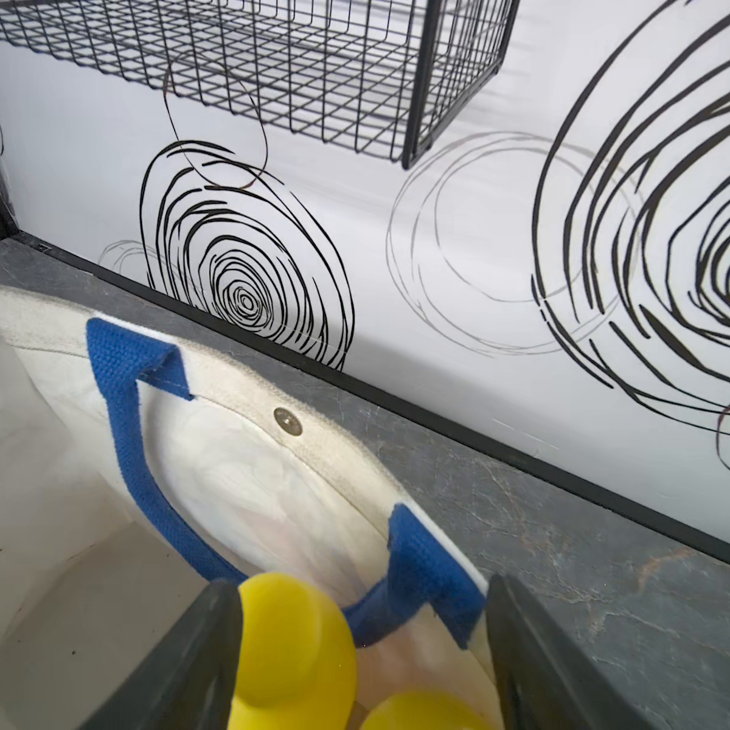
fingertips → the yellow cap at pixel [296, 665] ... 25 millimeters
